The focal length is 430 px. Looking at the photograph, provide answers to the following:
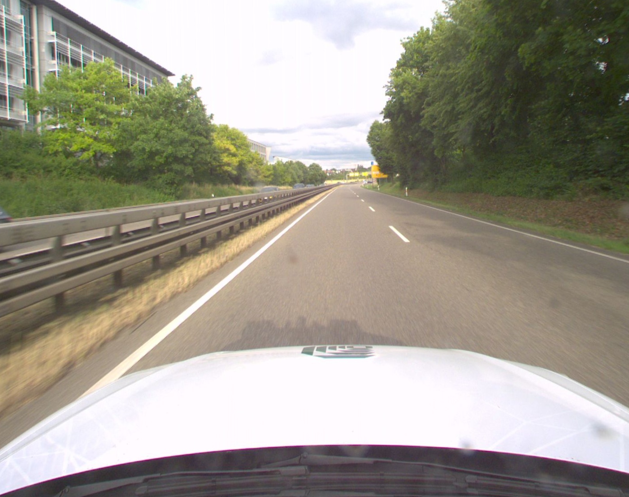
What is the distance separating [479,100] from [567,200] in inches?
397

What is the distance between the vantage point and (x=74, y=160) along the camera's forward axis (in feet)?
121

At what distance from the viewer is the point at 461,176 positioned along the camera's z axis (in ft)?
126

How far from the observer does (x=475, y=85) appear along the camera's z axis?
24961 mm

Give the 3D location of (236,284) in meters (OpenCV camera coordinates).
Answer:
(-1.17, 0.50, 6.83)

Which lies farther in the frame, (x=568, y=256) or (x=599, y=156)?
(x=599, y=156)

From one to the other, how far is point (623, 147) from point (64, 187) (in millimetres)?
29920

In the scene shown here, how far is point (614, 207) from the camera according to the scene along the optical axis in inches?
595

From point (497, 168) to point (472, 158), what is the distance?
8.66 m

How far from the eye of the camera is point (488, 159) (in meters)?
29.6

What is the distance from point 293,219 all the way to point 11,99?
143ft

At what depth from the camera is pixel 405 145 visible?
47803 mm

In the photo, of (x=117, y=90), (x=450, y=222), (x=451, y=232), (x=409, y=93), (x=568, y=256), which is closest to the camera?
(x=568, y=256)

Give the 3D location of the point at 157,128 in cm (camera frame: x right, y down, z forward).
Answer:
(-1405, -1061, 3838)

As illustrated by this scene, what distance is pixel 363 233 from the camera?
42.7 feet

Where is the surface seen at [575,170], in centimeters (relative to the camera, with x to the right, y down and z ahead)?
(1227, -361, 1956)

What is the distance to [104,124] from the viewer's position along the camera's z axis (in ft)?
140

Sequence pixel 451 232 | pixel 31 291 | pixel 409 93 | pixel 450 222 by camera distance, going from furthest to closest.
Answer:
pixel 409 93 > pixel 450 222 > pixel 451 232 > pixel 31 291

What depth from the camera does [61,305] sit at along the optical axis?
5334 millimetres

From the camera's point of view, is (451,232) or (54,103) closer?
(451,232)

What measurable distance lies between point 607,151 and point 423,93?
23127mm

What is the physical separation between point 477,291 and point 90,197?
27.7 meters

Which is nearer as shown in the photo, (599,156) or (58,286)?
(58,286)
